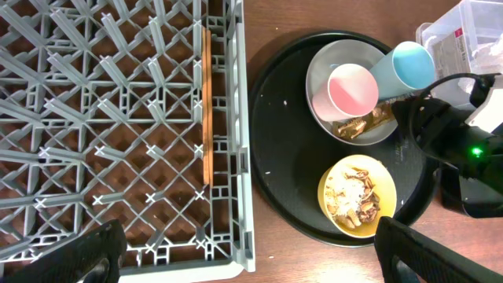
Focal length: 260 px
(1) If a vertical line through the gripper splits the frame and I delete the piece holding the blue cup at (402, 71), is it the left or right piece that gets deleted?
Solution: right
(2) Ignoring the half of the frame that the blue cup at (402, 71) is in, which half remains to look at, left or right?
Solution: left
(3) Which way, left or right, should you tell someone standing behind the camera and facing the same way to turn so the bowl at (364, 162) is straight ahead?
Solution: right
(4) Drag the bowl at (364, 162) horizontally toward the nearest side edge of the frame. Which of its sides is at the front, left or right?
Solution: right
